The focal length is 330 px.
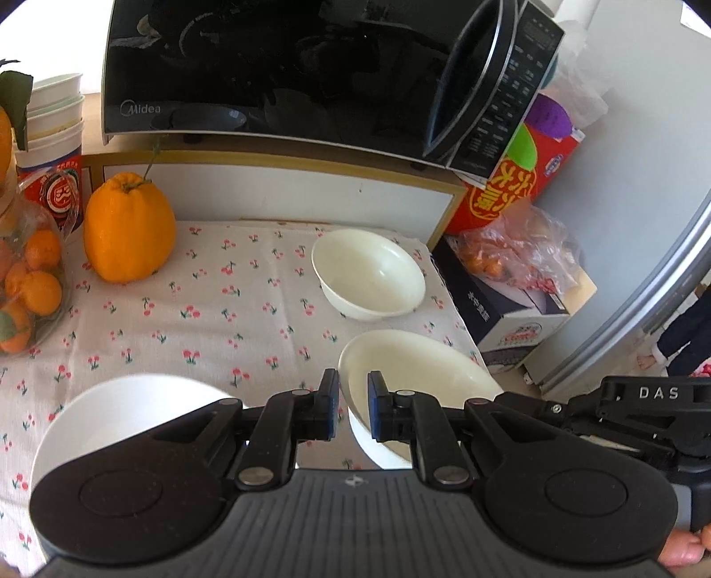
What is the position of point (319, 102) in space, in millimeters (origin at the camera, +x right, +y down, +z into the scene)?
(-31, -188, 268)

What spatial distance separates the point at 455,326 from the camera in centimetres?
35.9

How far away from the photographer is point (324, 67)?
0.244 meters

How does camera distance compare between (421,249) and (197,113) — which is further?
(421,249)

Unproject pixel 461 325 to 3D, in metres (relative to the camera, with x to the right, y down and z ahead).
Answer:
(0.123, 0.024, 0.362)

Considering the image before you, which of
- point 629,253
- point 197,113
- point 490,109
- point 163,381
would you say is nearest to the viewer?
point 163,381

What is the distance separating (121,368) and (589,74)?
77.9cm

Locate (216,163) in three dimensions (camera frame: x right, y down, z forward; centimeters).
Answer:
(-15.1, -15.5, 32.3)

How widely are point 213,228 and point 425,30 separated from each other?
31.1 centimetres

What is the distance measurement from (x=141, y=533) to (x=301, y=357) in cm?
24.1

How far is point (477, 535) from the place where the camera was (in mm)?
42

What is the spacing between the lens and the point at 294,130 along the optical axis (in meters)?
0.281

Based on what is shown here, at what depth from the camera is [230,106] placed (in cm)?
24.2

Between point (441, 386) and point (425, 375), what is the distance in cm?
1.3

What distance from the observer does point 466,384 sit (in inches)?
7.64

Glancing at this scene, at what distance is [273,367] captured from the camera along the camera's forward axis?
0.859 ft

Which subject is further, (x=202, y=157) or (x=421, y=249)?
(x=421, y=249)

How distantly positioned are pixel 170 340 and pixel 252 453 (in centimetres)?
21.7

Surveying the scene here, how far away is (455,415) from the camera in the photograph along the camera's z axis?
96 millimetres

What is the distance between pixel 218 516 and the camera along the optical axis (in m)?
0.046

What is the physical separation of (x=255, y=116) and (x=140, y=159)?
145 mm

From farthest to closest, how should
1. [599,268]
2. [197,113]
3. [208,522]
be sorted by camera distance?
[599,268]
[197,113]
[208,522]

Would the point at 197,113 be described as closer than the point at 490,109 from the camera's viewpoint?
Yes
